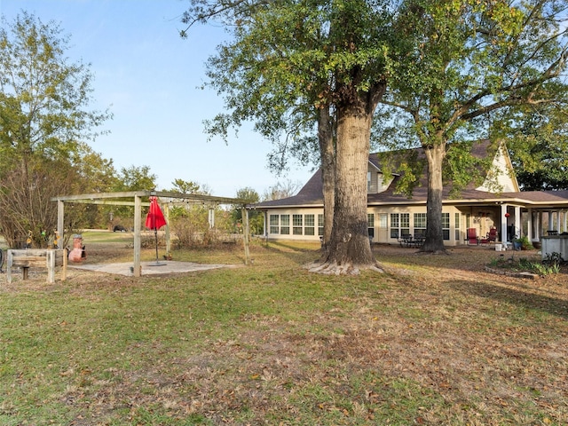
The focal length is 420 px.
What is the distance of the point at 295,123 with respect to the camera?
61.1ft

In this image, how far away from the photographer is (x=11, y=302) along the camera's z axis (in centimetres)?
757

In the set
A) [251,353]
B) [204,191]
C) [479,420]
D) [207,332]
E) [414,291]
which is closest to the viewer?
[479,420]

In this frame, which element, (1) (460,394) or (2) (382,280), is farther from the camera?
(2) (382,280)

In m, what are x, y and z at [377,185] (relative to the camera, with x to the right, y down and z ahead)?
(6.23, -1.86, 27.97)

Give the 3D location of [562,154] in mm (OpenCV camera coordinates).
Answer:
(11887, -2484, 17953)

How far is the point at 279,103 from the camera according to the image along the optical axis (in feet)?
35.3

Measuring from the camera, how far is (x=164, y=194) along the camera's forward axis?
37.0 ft

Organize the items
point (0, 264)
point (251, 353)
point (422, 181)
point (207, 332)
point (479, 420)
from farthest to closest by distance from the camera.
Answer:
point (422, 181) > point (0, 264) > point (207, 332) > point (251, 353) > point (479, 420)

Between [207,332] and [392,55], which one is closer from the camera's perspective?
[207,332]

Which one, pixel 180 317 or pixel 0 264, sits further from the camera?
pixel 0 264

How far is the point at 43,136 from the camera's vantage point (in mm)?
16922

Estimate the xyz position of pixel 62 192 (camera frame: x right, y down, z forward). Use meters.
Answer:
(-8.31, -0.78, 15.77)

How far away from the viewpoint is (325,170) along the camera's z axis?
17.8 meters

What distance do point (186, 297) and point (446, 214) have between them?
19187 mm

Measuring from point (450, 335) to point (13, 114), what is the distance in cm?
1696

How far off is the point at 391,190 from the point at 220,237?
12520mm

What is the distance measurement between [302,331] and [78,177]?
15.7 m

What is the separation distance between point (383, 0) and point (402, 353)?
8463 mm

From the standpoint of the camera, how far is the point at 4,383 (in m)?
3.99

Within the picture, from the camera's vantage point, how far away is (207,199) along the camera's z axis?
12305 mm

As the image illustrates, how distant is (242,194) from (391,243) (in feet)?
77.3

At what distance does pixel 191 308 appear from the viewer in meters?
7.07
